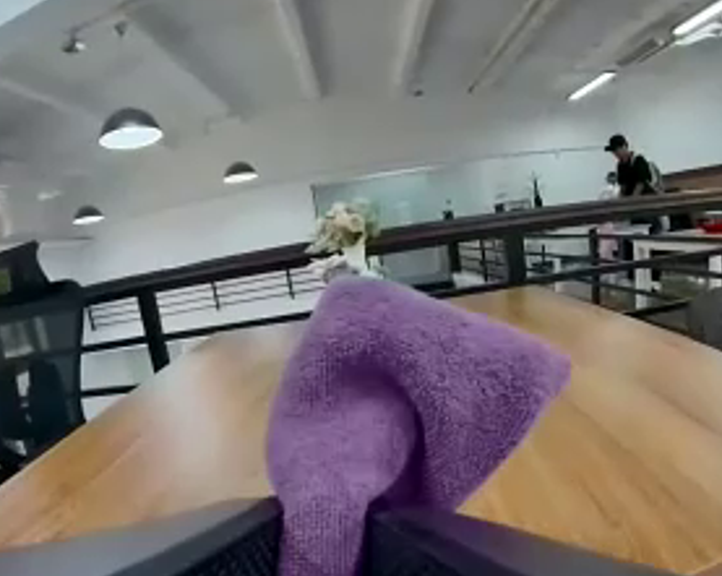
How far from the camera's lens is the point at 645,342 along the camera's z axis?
548 millimetres

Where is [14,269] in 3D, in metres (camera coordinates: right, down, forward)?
(-1.056, -0.068, 0.947)

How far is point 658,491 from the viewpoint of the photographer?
25.4cm

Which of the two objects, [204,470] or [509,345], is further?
[204,470]

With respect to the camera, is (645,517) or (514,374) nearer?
(514,374)

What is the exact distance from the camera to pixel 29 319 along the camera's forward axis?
97.1 cm

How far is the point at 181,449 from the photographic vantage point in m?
0.431

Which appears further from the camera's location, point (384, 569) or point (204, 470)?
point (204, 470)

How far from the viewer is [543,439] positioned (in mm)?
365

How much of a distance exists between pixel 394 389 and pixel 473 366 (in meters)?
0.023

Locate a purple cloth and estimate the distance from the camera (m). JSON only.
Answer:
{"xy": [387, 400], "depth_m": 0.107}

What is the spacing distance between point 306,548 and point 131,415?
0.602 m

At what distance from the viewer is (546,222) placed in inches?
48.49

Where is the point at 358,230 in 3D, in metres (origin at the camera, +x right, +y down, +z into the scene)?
(-0.005, -0.131, 0.892)

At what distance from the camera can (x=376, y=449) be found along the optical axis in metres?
0.100

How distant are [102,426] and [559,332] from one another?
78.7cm

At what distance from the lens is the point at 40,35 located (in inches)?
48.34

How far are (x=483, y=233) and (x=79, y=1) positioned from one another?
178.0cm
